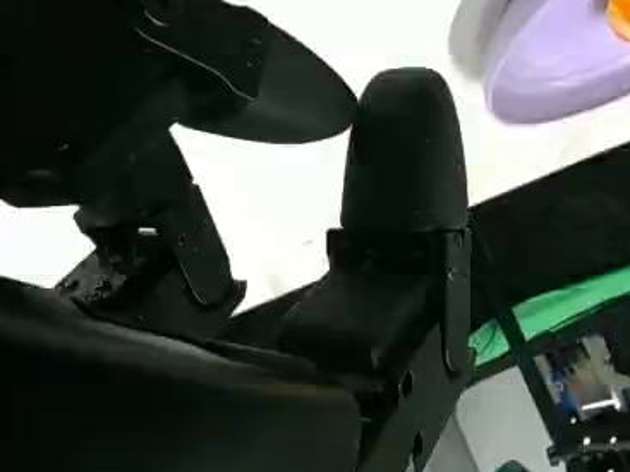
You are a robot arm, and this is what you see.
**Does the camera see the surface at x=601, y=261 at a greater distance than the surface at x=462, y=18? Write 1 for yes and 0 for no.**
1

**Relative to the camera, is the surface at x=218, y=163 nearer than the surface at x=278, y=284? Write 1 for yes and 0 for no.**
1

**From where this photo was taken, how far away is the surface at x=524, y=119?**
I'd estimate 35.2 centimetres.

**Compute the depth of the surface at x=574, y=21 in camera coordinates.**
Somewhere near 31.5 centimetres.

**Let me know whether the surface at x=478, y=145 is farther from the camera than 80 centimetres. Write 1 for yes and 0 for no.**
0

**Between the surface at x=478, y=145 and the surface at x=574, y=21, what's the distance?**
I get 13.8 centimetres.

